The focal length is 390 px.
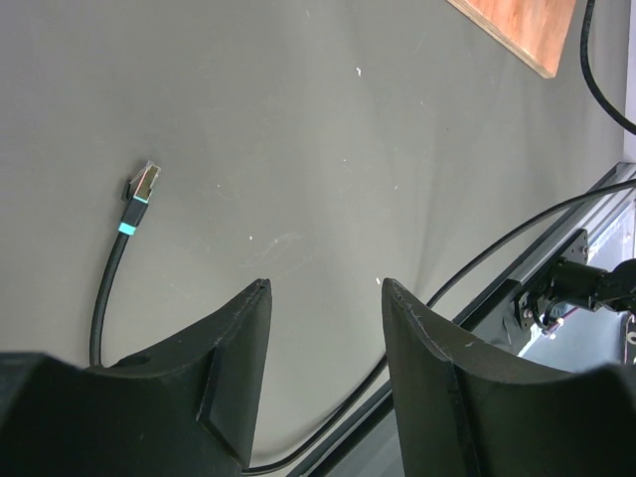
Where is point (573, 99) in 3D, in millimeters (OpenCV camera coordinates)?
(331, -184, 507)

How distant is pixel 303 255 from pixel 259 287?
0.587ft

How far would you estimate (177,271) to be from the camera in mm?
257

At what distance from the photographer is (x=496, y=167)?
17.31 inches

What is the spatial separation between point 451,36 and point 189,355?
1.220 ft

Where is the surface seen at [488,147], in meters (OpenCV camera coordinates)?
(0.181, -0.100, 0.422)

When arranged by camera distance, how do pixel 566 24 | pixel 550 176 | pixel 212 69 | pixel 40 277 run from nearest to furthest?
1. pixel 40 277
2. pixel 212 69
3. pixel 566 24
4. pixel 550 176

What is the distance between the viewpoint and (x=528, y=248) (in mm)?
537

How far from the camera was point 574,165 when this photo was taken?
1.814 ft

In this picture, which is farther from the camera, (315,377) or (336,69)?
(315,377)

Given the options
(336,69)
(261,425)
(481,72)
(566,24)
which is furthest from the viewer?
(566,24)

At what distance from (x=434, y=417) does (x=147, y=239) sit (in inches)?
8.39

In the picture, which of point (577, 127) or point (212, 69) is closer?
point (212, 69)

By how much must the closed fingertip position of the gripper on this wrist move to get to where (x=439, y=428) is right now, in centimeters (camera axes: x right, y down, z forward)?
(2.1, 1.7, -7.5)

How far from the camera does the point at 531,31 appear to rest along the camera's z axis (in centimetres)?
40.3

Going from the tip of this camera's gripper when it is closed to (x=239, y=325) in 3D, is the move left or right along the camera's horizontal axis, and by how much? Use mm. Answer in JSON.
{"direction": "left", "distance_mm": 22}

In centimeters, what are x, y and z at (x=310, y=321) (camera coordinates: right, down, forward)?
(-1.1, 7.1, 33.3)

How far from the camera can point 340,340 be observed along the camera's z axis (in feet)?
1.177

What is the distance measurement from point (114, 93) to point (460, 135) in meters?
0.311

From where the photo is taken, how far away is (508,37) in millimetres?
382

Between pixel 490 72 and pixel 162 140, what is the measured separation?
1.089ft

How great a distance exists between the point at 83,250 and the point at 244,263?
0.103 m

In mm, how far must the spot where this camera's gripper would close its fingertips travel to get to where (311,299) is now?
182

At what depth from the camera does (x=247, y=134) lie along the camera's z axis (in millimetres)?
263

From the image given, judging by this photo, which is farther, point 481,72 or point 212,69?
point 481,72

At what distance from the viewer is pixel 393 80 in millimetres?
324

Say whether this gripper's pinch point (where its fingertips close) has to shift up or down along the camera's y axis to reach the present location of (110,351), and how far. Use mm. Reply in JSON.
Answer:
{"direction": "down", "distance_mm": 52}
